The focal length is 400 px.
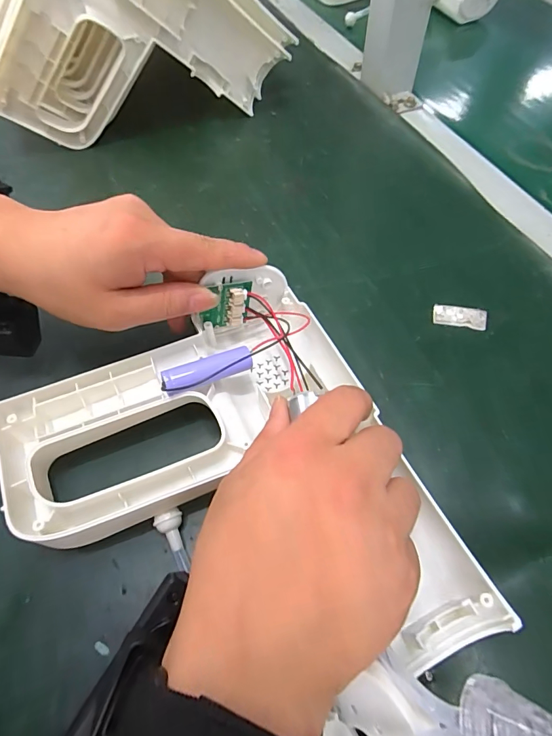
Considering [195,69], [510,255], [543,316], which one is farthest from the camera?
[195,69]

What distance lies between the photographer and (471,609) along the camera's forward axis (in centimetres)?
16.6

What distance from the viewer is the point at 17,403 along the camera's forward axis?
0.730ft

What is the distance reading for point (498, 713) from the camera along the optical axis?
0.358 feet

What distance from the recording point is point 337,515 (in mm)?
138

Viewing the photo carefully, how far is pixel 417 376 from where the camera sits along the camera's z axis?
0.828ft

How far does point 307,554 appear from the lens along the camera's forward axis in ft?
0.437

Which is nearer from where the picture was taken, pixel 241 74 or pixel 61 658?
pixel 61 658

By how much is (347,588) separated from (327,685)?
0.093 ft

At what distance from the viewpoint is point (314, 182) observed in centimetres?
34.9

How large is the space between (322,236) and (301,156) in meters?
0.104

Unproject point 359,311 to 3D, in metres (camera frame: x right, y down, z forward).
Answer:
(0.059, -0.040, 0.280)

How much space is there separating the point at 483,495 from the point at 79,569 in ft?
0.703

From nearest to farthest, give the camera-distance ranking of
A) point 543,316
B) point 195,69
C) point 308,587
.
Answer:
point 308,587
point 543,316
point 195,69

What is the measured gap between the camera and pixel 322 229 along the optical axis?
32.0 centimetres

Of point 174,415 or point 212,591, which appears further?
point 174,415

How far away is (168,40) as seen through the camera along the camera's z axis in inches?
13.37

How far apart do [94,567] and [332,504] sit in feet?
0.464

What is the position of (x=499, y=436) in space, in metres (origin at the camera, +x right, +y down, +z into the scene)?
(0.130, 0.040, 0.232)

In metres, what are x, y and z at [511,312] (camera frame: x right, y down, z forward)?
(0.160, -0.038, 0.272)

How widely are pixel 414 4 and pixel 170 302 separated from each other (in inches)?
14.16

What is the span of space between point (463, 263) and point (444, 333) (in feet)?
0.221

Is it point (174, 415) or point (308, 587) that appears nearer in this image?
point (308, 587)
